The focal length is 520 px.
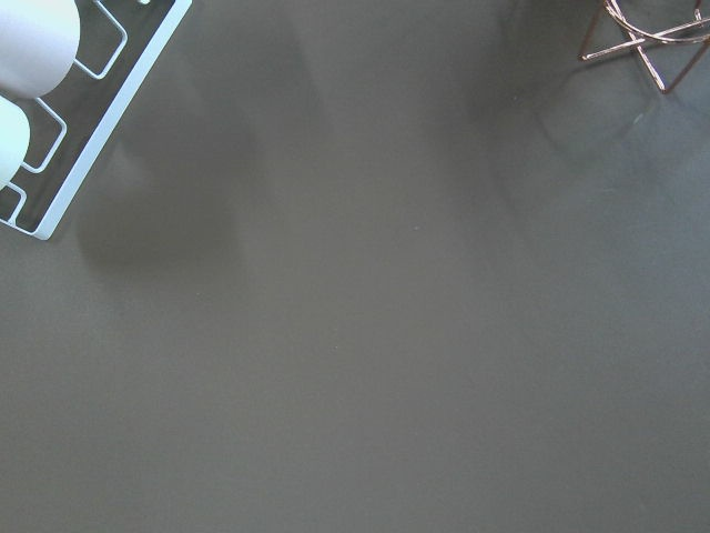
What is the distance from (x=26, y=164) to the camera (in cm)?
37.2

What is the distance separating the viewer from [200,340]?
347mm

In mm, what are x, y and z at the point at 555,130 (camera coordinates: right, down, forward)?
(137, -95, 354)

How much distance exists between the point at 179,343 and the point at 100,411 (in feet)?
0.22

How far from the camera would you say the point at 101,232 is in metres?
0.38

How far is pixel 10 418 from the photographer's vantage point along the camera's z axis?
34.9cm

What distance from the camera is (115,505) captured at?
12.84 inches

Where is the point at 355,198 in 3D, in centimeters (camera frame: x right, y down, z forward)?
(0.0, -5.0, 35.9)

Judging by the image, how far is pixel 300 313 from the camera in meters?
0.34

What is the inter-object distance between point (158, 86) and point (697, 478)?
450mm

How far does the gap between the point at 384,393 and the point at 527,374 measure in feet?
0.29

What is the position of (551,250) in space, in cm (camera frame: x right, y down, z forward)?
(12.7, -1.2, 33.3)

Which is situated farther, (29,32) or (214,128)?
(214,128)

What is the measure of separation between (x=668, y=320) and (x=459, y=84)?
0.21 metres

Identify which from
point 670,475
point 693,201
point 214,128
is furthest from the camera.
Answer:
point 214,128

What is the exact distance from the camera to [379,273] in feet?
1.13

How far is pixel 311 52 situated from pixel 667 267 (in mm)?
290

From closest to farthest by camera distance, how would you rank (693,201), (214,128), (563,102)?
(693,201) → (563,102) → (214,128)

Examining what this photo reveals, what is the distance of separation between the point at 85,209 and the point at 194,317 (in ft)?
0.41

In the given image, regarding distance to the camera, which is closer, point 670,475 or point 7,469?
point 670,475

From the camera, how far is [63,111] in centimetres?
40.5

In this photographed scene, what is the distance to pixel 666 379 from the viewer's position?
305 mm

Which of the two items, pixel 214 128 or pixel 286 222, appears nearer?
pixel 286 222
